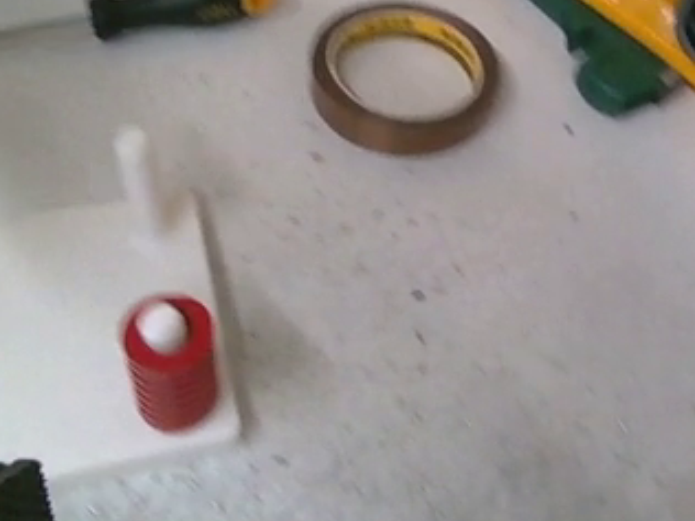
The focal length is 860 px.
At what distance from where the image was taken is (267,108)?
1.432 feet

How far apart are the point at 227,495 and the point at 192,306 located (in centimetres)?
7.6

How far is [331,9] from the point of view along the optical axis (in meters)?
0.484

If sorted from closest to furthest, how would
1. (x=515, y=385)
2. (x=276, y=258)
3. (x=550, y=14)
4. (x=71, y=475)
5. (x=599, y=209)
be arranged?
(x=71, y=475), (x=515, y=385), (x=276, y=258), (x=599, y=209), (x=550, y=14)

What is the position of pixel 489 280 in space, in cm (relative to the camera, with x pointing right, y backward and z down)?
(6.5, -38.6, 0.9)

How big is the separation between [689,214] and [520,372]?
0.132 meters

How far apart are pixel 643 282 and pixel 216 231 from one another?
19.8 centimetres

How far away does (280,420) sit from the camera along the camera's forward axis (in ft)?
1.129

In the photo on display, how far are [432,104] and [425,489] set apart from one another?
0.672ft

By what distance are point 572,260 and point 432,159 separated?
0.087 m

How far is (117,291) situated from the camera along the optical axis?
37.0cm

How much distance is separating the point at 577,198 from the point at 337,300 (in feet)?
0.437

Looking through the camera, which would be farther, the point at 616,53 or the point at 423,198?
the point at 616,53

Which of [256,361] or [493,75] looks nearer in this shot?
[256,361]

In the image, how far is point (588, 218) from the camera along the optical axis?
41.0 centimetres

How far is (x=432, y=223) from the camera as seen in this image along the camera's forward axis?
40.2 centimetres

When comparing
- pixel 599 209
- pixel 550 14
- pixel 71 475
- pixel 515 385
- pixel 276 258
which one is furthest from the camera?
pixel 550 14

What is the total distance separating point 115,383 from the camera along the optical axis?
0.341 metres

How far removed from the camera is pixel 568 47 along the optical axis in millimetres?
476

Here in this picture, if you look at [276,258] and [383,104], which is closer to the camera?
[276,258]

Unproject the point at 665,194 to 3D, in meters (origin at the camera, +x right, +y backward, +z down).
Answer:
(0.162, -0.421, -0.033)

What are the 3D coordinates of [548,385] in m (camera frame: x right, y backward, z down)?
(0.085, -0.358, 0.053)

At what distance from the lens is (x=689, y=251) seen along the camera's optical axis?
40.2cm
